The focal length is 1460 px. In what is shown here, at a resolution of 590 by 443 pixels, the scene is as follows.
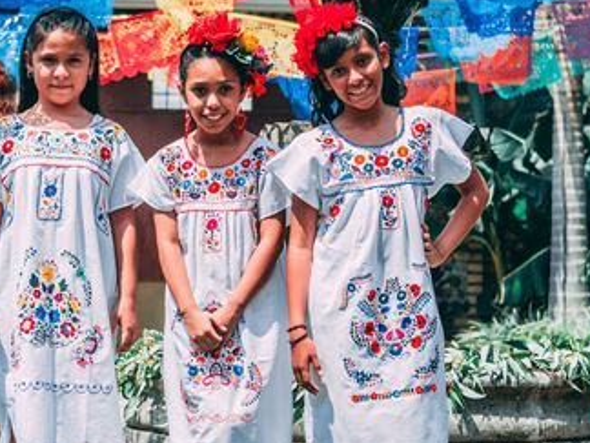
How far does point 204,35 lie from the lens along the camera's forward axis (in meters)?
3.97

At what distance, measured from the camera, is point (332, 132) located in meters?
3.88

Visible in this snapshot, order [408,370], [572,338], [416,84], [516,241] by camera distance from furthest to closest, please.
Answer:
[516,241] → [416,84] → [572,338] → [408,370]

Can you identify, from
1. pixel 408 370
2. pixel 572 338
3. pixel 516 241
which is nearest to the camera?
pixel 408 370

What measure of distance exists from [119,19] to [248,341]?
4.41 metres

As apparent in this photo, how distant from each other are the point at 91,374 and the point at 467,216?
109cm

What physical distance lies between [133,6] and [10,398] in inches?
321

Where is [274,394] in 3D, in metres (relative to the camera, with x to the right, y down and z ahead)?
(-0.06, 0.46, 3.88)

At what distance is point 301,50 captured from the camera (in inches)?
154

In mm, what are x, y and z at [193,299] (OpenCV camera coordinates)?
(-269, 209, 3885)

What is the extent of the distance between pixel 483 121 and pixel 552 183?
119 cm

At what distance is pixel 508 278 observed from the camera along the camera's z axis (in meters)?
11.7

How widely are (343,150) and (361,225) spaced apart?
210mm

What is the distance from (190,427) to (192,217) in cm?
56

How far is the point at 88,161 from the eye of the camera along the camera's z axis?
13.0ft

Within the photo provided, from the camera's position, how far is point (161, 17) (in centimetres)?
801

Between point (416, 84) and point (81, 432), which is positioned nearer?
point (81, 432)

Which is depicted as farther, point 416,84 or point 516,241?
point 516,241

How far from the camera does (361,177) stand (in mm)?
3804

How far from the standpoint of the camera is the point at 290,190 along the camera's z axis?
3.78 m

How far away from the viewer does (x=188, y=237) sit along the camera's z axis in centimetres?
395

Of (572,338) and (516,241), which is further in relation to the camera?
(516,241)

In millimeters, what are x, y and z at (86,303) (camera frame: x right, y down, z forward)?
(-556, 219, 3874)
